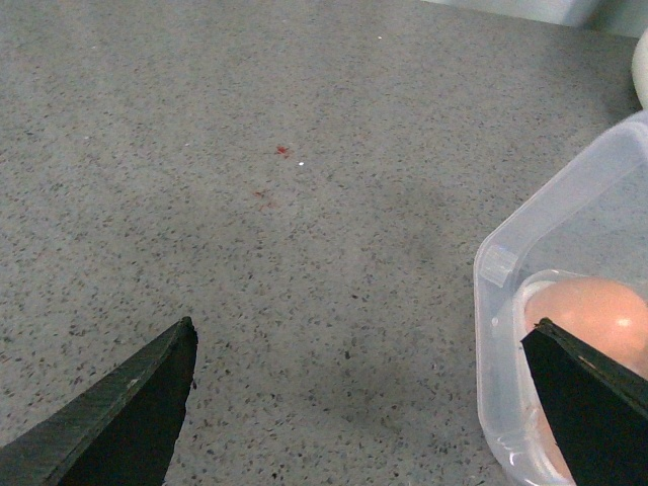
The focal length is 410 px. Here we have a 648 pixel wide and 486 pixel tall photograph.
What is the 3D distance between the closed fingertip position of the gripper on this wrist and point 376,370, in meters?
0.097

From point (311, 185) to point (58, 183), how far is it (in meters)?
0.156

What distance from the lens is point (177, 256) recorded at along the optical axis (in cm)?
22.1

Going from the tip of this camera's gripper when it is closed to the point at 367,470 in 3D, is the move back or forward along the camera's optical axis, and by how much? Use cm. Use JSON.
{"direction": "forward", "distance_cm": 6.3}

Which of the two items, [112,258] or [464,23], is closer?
[112,258]

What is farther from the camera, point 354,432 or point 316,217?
point 316,217

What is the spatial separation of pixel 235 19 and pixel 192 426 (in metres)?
0.376

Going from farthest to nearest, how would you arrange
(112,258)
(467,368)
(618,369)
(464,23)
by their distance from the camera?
1. (464,23)
2. (112,258)
3. (467,368)
4. (618,369)

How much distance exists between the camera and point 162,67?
33.3 centimetres

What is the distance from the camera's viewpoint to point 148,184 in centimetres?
25.2

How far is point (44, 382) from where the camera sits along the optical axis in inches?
6.91

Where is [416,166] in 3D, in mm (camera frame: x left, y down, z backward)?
(-65, -57, -280)

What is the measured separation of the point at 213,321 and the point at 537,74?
1.213 feet

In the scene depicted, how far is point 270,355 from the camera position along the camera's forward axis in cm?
19.1

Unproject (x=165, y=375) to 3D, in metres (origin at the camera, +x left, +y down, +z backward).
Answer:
(0.033, 0.026, -0.083)

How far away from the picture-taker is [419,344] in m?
0.200

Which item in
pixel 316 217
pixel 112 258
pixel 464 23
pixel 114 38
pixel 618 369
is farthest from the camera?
pixel 464 23

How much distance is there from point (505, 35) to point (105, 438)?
1.617ft

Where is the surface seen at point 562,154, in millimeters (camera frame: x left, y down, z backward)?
(-181, -72, -303)

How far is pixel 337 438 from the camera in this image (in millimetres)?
171

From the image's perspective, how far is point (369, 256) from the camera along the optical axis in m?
0.230

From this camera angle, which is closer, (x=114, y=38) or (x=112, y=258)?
(x=112, y=258)

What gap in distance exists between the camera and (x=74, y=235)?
22.4cm

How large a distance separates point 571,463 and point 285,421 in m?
0.116

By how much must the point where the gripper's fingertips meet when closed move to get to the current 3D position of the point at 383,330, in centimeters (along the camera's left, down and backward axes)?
(-2.1, 2.0, -10.2)

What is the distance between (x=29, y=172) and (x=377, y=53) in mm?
296

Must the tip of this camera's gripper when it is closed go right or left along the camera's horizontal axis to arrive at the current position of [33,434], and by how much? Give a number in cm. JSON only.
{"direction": "left", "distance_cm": 5.4}
